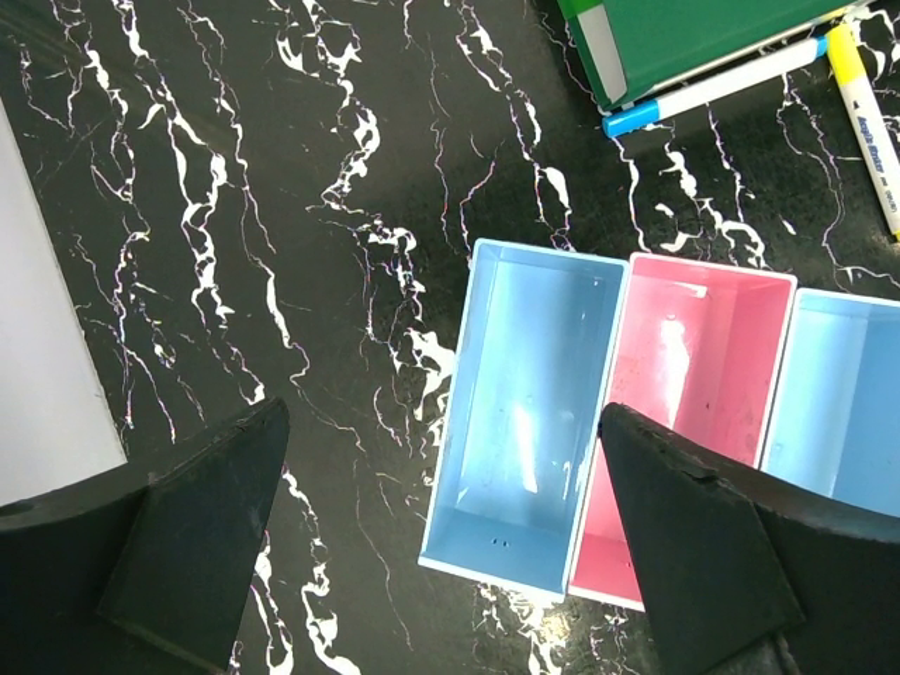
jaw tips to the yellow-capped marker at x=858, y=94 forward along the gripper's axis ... 8.5 in.
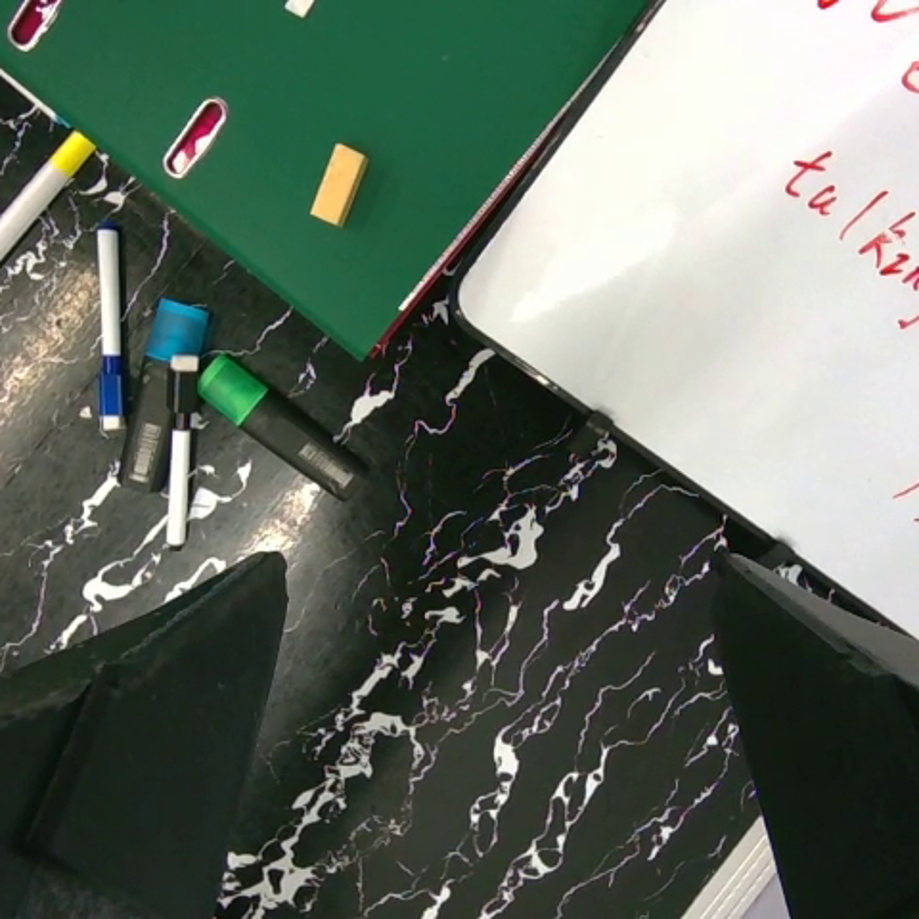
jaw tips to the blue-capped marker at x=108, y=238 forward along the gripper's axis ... 10.6 in.
